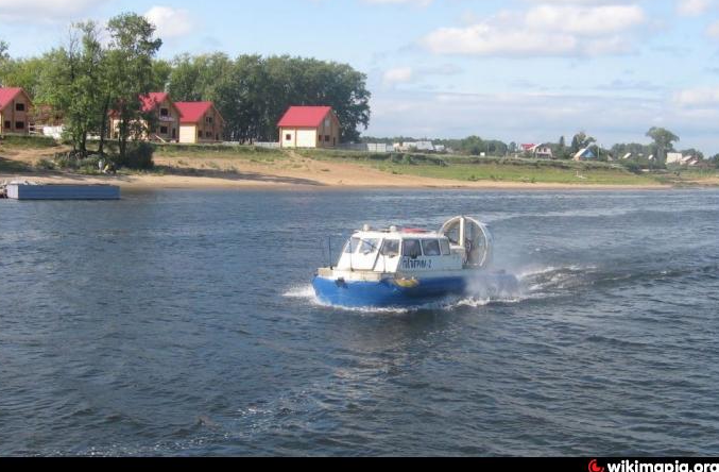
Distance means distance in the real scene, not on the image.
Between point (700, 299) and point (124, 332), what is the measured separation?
2152cm

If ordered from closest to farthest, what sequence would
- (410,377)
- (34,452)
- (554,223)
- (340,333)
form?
(34,452), (410,377), (340,333), (554,223)

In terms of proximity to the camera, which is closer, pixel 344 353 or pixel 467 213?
pixel 344 353

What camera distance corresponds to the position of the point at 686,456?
1682cm

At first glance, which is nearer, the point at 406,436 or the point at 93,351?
the point at 406,436

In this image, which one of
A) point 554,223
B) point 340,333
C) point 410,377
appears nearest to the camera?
point 410,377

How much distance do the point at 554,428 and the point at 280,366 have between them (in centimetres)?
735

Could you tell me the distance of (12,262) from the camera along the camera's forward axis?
3874 cm

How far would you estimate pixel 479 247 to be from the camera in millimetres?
34421

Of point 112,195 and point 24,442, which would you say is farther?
point 112,195

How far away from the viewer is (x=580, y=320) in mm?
29652

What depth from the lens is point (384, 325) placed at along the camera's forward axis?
27.8 m

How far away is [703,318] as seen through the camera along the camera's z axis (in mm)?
30118

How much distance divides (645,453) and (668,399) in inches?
149

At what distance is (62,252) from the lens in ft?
139

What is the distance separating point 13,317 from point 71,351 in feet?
16.4

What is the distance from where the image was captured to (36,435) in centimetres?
1713

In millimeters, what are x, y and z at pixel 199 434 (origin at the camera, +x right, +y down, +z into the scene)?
(-3174, 3920, 17545)

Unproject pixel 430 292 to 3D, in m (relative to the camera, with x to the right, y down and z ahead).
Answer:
(2.46, 1.96, 30.67)

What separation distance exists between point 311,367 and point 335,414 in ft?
11.9

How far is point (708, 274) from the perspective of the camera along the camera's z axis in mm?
40457

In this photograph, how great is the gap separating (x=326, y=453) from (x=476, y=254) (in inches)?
737

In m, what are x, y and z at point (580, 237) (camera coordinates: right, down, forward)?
(14.08, 0.10, 56.54)
